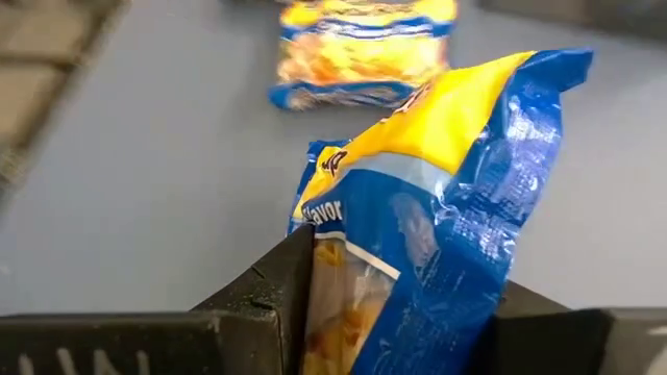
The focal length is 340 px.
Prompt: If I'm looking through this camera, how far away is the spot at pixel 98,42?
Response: 28.9 centimeters

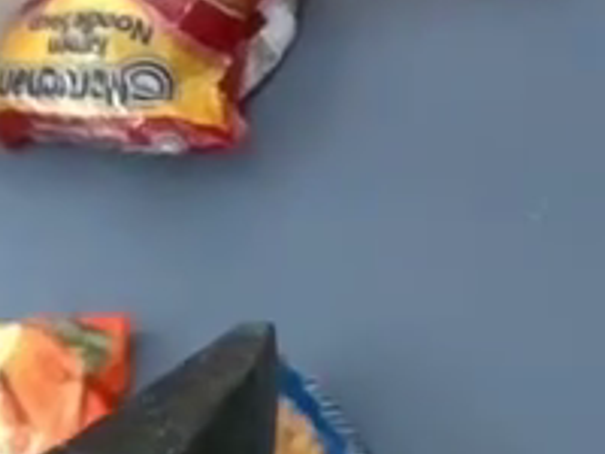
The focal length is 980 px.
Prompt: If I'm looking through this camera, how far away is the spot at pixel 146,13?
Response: 36.3 centimeters

